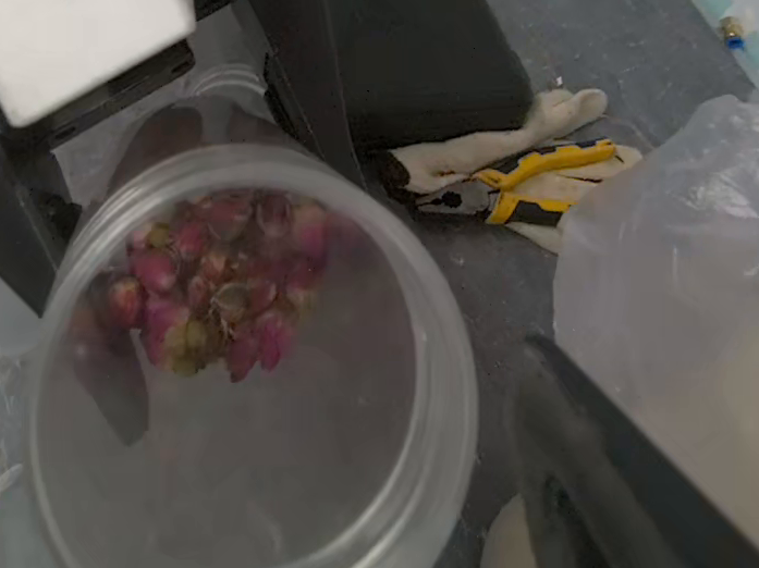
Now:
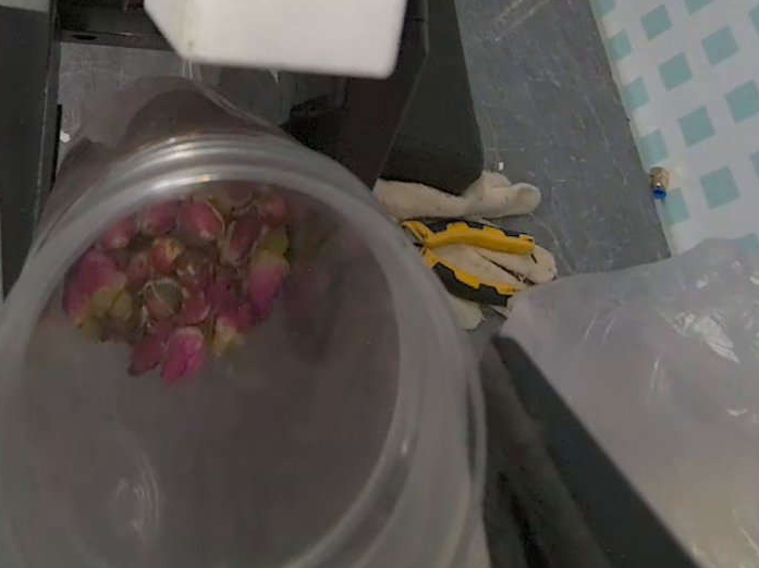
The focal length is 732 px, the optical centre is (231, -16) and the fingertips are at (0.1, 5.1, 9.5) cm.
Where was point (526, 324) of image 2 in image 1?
[576, 241]
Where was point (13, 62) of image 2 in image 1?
out of view
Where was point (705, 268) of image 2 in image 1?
[706, 133]
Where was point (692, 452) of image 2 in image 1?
[724, 325]
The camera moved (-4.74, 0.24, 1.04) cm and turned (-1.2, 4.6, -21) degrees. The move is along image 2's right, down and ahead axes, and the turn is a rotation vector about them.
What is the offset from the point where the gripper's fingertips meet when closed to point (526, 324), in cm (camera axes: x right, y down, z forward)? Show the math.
Match in image 1: (576, 241)
Lens distortion: small
With the camera's turn undone = (576, 241) rotated by (1.2, -4.6, 21) degrees = (399, 309)
Parallax in x = 399 − 526 = -127 px
Pixels from centre = 399 − 231 = 168 px
Depth = (focal length × move right − pixels from centre × move ahead) ÷ parallax = (732 × (-4.74) − 168 × 1.04) ÷ (-127) = (-3469.68 − 174.72) ÷ (-127) = -3644.4 ÷ (-127) = 28.7 cm
Right of the camera ≈ 11.6 cm
Down from the camera ≈ 12.5 cm
From the fingertips = (right, down, depth) − fingertips = (11.6, 12.5, 28.7) − (0.1, 5.1, 9.5) = (11.5, 7.4, 19.2) cm
Would closing now pinch that exact spot? no
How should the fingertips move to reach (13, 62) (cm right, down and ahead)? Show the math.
Match in image 1: out of view, so can't triangulate
Depth ≈ 15.8 cm
Right of the camera = (x − centre x) × depth ÷ focal length = (13 − 231) × 15.8 ÷ 732 = -4.7 cm
Down from the camera = (y − centre y) × depth ÷ focal length = (62 − (-16)) × 15.8 ÷ 732 = 1.7 cm
From the fingertips = (right, down, depth) − fingertips = (-4.7, 1.7, 15.8) − (0.1, 5.1, 9.5) = (-4.8, -3.4, 6.3) cm
Would closing now pinch that exact spot? no
